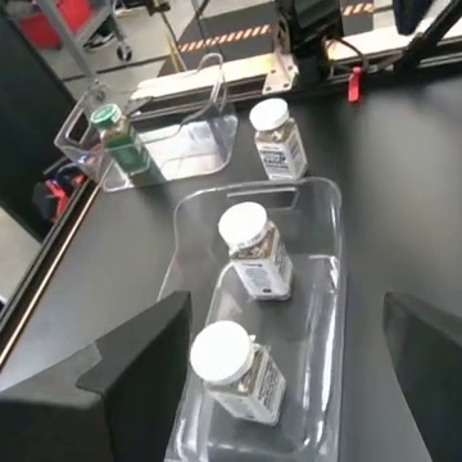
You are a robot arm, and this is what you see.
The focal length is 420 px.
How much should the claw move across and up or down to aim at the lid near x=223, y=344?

3.1 centimeters left, 12.3 centimeters down

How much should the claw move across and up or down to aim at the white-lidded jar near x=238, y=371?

2.0 centimeters left, 13.3 centimeters down

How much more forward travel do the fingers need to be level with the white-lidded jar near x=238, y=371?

14.3 centimeters

